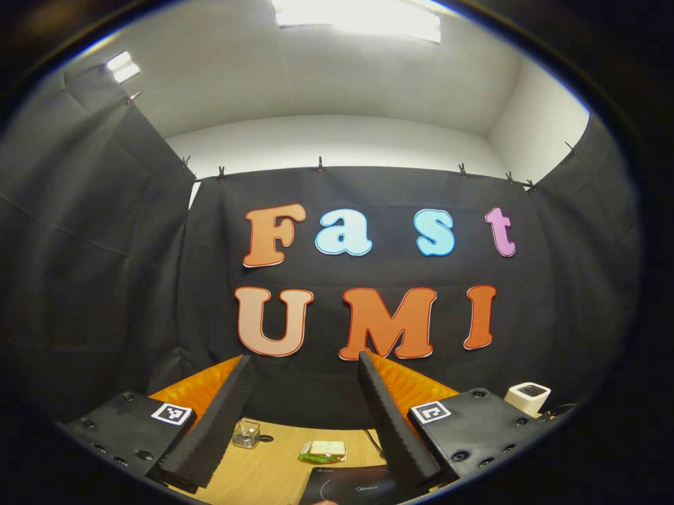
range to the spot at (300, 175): 116 centimetres
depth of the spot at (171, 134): 209 centimetres
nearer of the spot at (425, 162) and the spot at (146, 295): the spot at (146, 295)
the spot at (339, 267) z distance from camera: 90 centimetres
